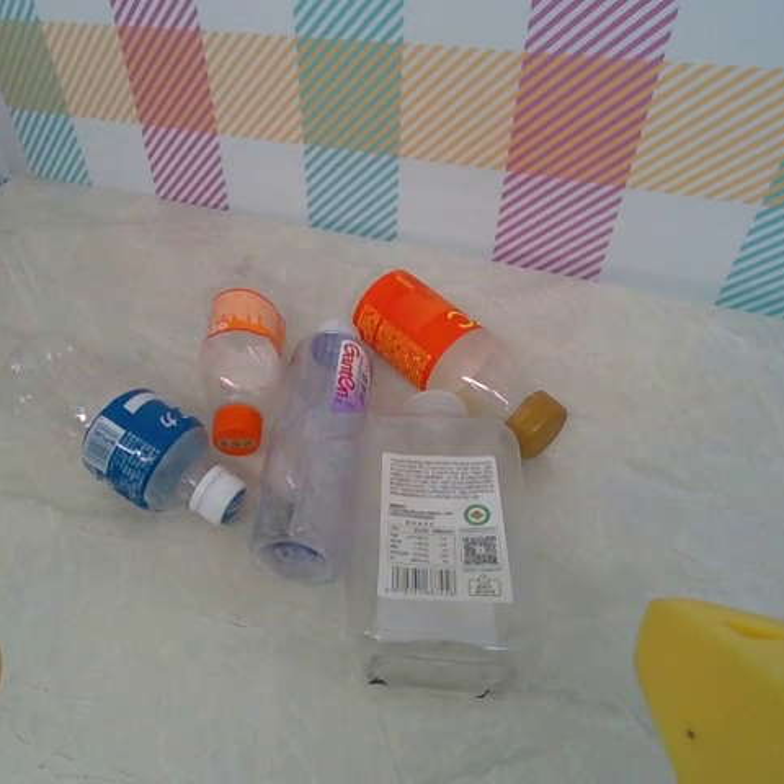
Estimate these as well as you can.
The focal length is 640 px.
If a bug swapped left and right in a detector, which object would it wrongly call the right one, the orange-labelled bottle at <412, 325> or the blue-labelled bottle at <142, 448>? -> the blue-labelled bottle
Suppose the robot spins its wrist half a turn around the camera's viewing axis. Would the orange-labelled bottle at <412, 325> then appear right or left of the blue-labelled bottle at <142, 448>? -> left
